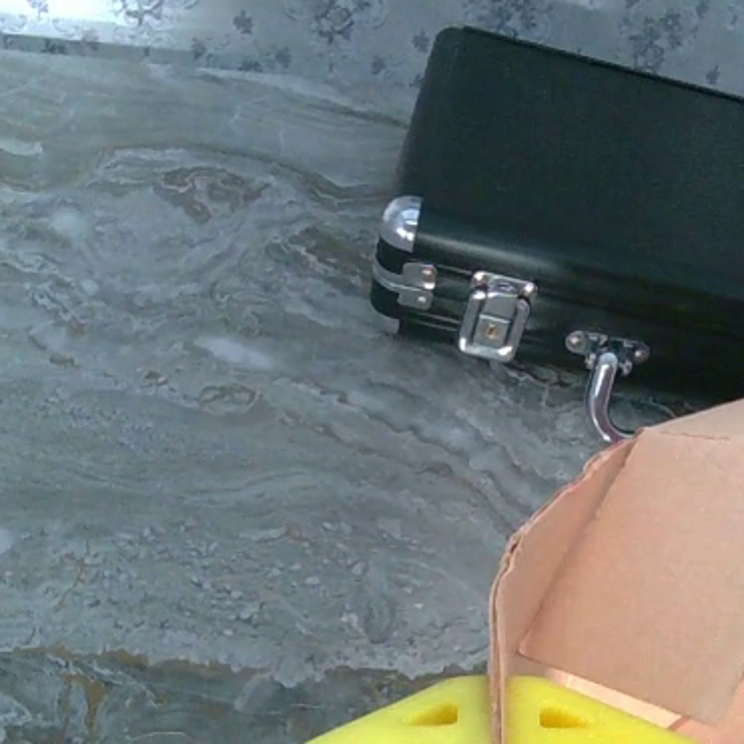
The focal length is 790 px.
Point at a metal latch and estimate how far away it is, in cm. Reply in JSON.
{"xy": [498, 307], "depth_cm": 31.4}
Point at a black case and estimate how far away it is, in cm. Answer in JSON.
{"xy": [734, 245], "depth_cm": 33.9}
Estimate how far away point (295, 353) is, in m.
0.329
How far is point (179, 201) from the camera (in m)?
0.382
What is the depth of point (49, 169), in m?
0.378
